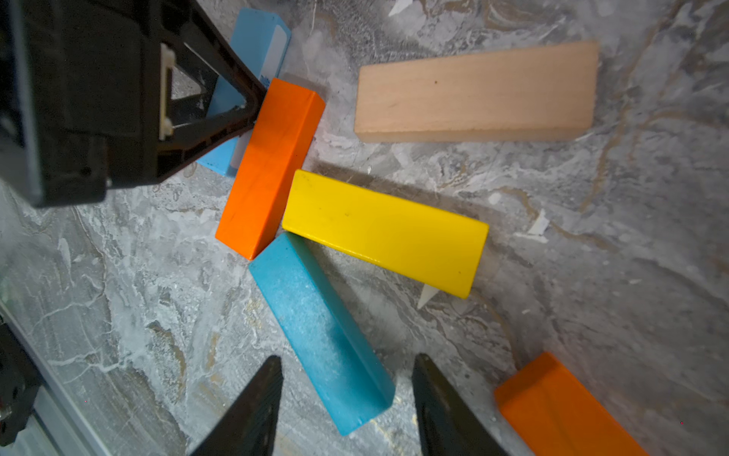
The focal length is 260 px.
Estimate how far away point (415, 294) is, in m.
0.123
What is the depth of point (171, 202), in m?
0.177
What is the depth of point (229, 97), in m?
0.143
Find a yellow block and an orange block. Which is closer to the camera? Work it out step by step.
Yellow block: pixel (426, 243), depth ~ 10.7 cm
Orange block: pixel (292, 108), depth ~ 13.2 cm
Depths: 10.7 < 13.2
Closer: yellow block
